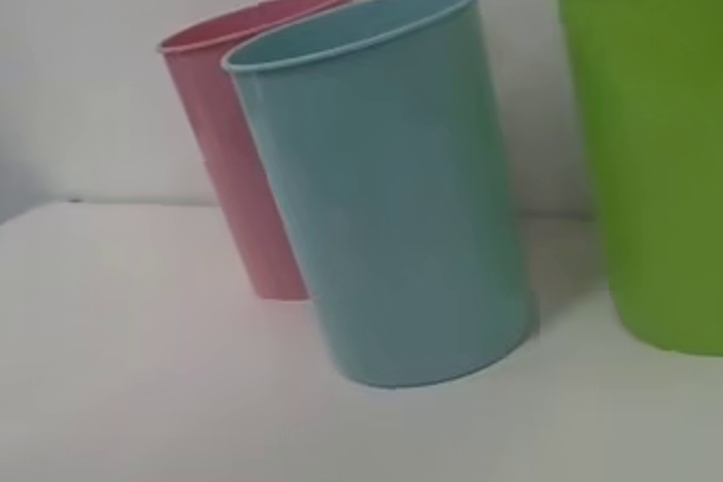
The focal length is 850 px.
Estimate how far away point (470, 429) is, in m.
0.496
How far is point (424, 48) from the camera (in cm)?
45.2
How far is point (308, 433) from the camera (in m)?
0.537
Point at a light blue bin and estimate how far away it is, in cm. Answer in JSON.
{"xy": [384, 158], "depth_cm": 47.5}
